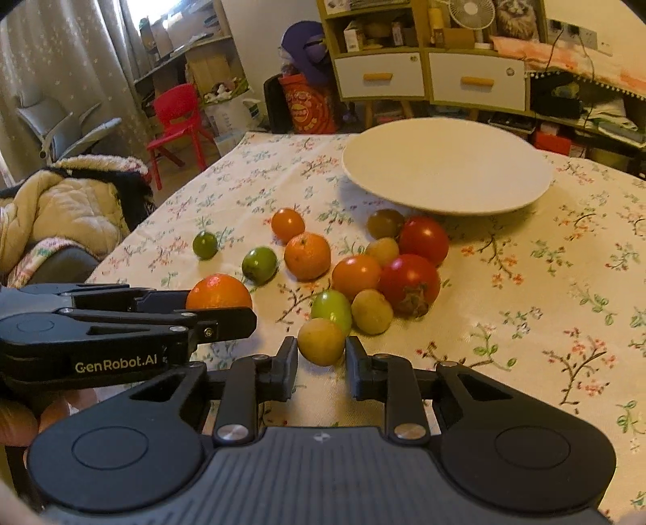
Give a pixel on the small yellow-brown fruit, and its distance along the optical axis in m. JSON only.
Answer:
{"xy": [322, 341], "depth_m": 0.138}

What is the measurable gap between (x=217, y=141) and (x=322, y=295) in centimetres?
147.0

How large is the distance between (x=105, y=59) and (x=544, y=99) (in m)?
2.539

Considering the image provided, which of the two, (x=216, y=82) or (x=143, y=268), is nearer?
(x=143, y=268)

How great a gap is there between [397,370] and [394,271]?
0.103 metres

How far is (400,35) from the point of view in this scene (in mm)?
895

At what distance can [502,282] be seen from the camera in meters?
0.185

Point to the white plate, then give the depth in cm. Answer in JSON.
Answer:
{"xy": [446, 178], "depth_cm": 28.5}

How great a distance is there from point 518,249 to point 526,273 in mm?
25

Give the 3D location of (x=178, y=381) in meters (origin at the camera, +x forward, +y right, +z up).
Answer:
(0.078, -0.042, -0.031)

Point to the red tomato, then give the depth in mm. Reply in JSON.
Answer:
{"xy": [409, 285], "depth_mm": 174}

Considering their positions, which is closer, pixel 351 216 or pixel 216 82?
pixel 351 216

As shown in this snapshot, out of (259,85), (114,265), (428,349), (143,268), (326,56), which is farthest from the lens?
(259,85)

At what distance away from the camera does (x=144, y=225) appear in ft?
1.287

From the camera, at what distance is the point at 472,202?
243 millimetres

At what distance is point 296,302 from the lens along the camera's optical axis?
0.223 metres

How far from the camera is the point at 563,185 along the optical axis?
0.791ft

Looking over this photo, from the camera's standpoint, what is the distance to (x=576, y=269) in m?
0.170

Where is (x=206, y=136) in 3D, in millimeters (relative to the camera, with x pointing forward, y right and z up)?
(1432, -619, 752)

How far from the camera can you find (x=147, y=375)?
3.61 inches
